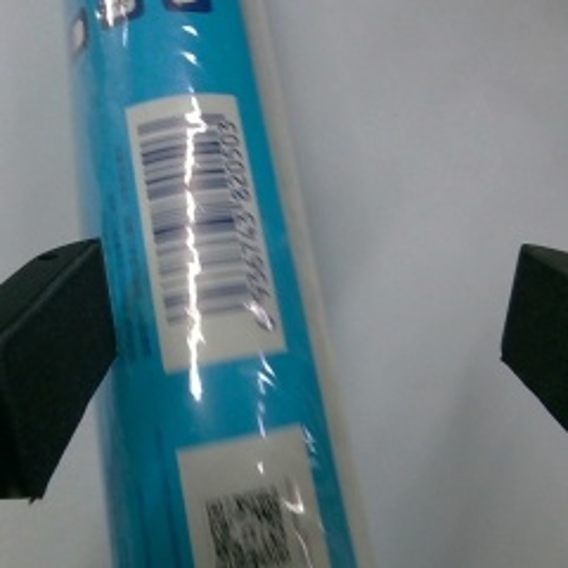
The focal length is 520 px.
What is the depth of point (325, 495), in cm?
10.3
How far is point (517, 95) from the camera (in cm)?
18.4
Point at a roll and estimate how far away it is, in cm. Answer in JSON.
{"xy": [188, 152], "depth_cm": 11.1}
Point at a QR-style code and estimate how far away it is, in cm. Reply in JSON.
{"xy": [252, 521], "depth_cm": 9.7}
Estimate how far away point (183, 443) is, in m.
0.099
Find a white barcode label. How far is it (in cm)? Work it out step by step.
Position in the image: (202, 233)
Opposite edges: (174, 98), (226, 360)
Size in pixels = sqrt((226 - 174)**2 + (360 - 98)**2) = 267 px
Actual size ~ 5.9 cm
Distance = focal length * actual size / size in pixels = 520 * 5.9 / 267 = 11.5 cm
